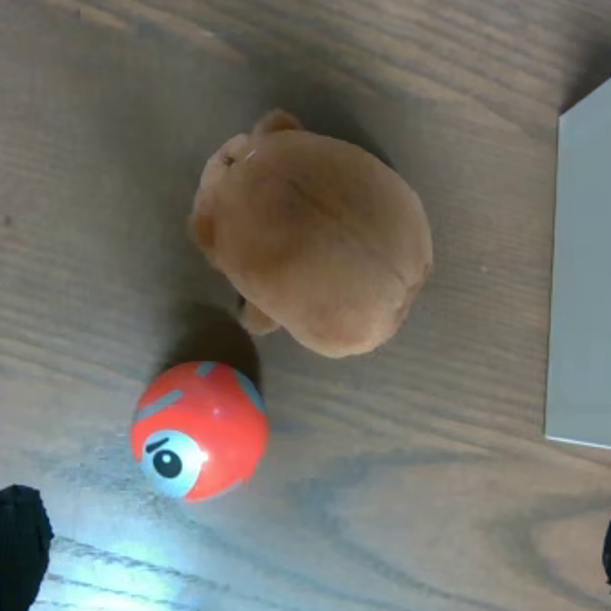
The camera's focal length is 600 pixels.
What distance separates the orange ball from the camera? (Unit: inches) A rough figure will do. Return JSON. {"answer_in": 9}
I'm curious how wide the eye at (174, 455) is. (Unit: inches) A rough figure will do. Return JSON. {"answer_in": 1}
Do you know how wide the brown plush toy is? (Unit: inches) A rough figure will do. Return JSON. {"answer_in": 4}
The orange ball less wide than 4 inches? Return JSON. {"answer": true}
